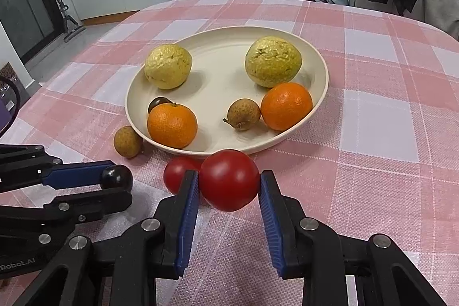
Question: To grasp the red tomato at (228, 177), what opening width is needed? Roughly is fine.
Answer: Around 3 cm, I'd say.

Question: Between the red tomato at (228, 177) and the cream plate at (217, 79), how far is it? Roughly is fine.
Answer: Somewhere around 16 cm.

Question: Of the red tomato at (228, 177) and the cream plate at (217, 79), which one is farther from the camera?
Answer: The farther one is the cream plate.

